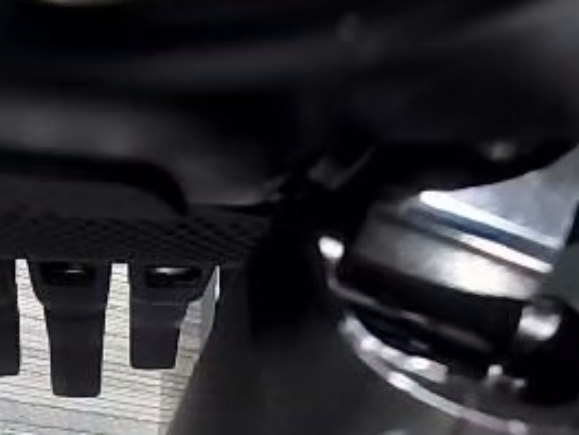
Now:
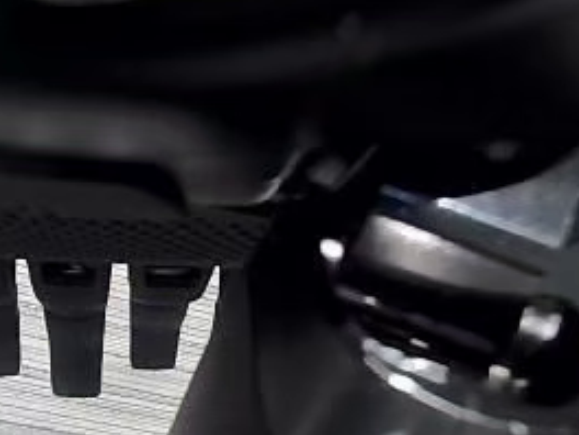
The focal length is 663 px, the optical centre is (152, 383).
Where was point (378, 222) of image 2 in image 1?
moved
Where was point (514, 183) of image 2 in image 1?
on the gripper
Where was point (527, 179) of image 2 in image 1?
on the gripper
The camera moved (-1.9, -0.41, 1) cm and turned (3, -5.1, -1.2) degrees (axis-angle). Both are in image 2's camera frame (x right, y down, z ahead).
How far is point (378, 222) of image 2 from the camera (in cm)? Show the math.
Match in image 1: it moved, so can't triangulate
Depth by eye ~ 6.8 cm
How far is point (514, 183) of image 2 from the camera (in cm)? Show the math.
Match in image 1: it moves with the camera, so can't triangulate
Depth by eye ~ 6.5 cm
